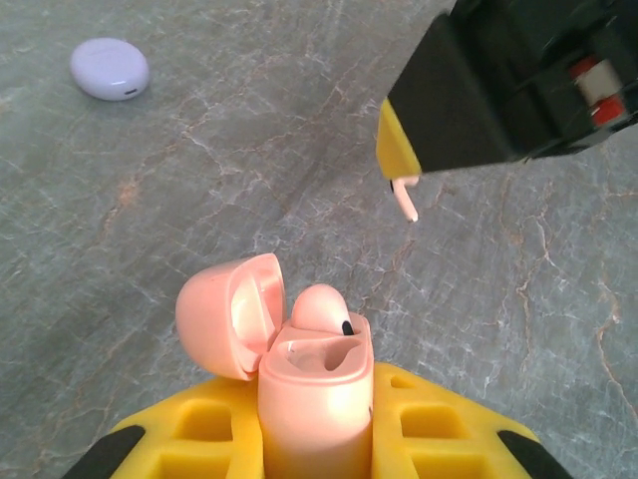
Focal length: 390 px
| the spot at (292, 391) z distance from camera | 6.1 cm |
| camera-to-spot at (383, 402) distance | 7.0 cm |
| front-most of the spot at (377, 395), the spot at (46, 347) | The spot at (377, 395) |
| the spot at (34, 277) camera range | 20.5 cm |
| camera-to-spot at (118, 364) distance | 19.6 cm |
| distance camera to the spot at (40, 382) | 18.4 cm |
